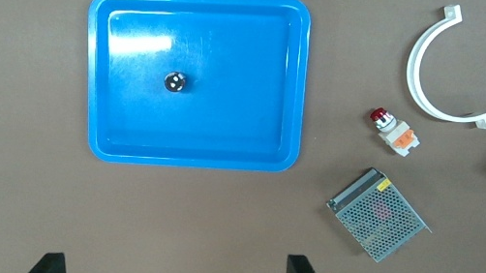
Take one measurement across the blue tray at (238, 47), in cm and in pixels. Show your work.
Real size ≈ 33.0 cm
Edges: (89, 74), (304, 85)
Size in the image = sqrt((304 - 89)^2 + (85 - 74)^2) = 215 px
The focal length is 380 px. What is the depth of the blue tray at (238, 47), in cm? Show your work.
Distance = focal length * real size / size in the image = 380 * 33.0 / 215 = 58.3 cm
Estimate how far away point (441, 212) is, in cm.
61.9
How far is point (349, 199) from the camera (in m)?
0.594
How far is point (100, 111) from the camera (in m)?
0.595
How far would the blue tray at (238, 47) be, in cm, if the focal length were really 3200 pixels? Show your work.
Distance = focal length * real size / size in the image = 3200 * 33.0 / 215 = 491.2 cm
